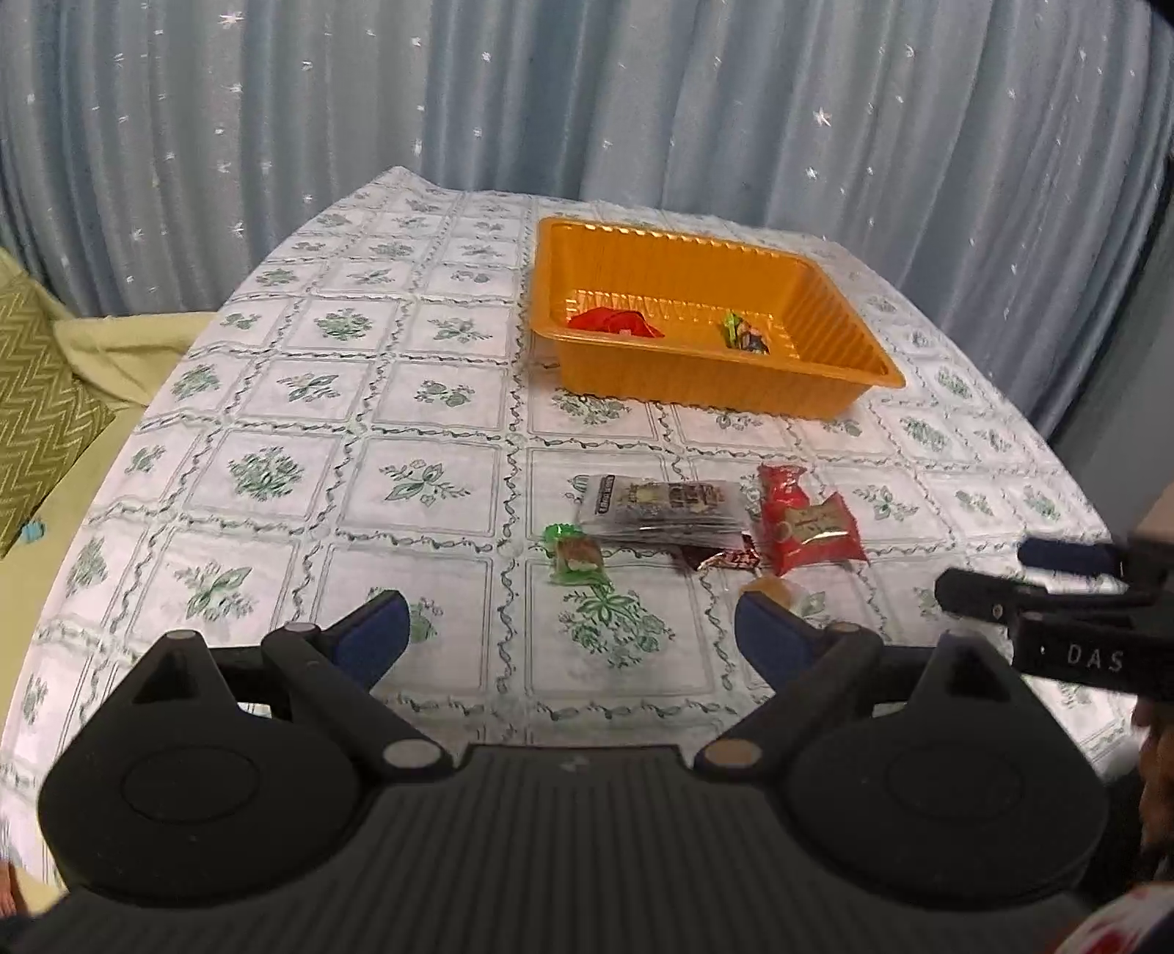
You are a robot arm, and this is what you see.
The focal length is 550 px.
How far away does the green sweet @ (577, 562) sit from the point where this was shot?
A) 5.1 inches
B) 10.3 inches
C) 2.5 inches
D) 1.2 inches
B
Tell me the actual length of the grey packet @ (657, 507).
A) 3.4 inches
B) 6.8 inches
A
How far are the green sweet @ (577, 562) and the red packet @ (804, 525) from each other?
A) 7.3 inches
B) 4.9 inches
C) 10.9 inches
B
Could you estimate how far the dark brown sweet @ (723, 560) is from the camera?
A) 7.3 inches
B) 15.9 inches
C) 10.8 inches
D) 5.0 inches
C
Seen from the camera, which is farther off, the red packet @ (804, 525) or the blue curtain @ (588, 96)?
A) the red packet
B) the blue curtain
B
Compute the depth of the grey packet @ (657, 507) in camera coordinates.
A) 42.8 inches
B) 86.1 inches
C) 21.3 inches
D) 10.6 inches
D
